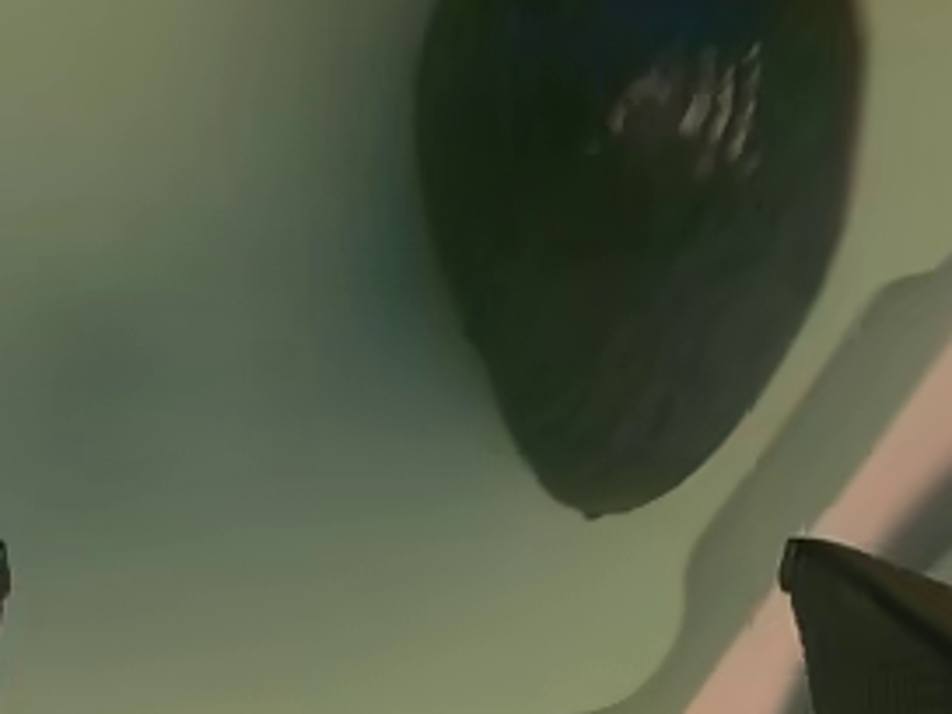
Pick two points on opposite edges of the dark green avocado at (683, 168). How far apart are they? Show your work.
Physical span ≈ 6.1 cm
Edge pixels: (421, 168), (852, 168)
Apparent span = 852 - 421 = 431 px
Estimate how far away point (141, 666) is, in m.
0.204
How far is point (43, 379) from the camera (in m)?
0.189
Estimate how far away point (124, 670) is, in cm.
20.3
